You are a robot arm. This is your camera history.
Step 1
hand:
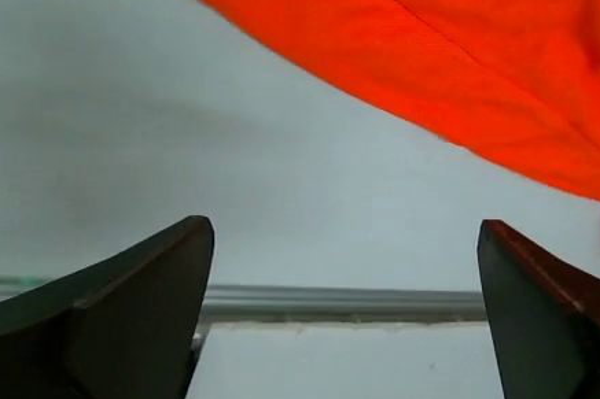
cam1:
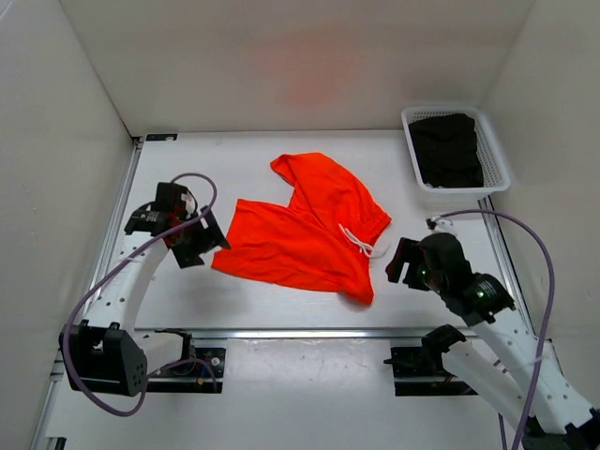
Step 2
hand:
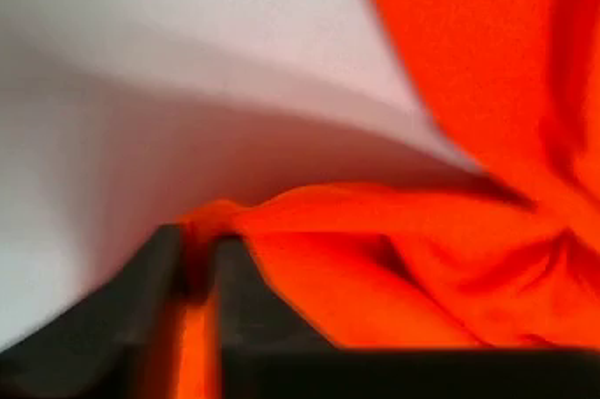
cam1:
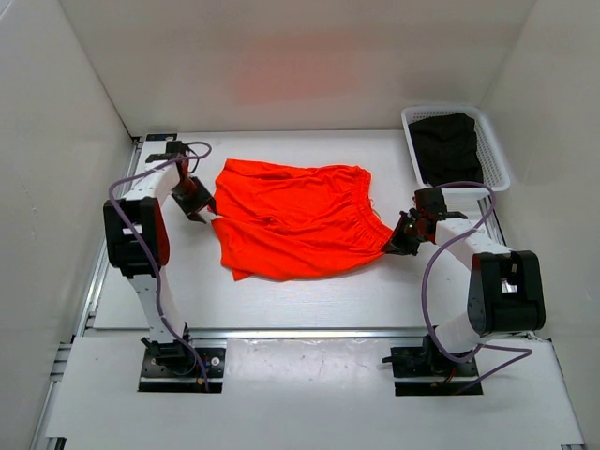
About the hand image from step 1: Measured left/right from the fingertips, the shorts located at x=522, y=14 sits 3.4 inches to the right.
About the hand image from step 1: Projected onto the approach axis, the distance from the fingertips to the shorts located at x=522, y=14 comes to 6.1 inches.
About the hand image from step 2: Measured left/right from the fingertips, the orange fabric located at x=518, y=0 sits 3.2 inches to the right.
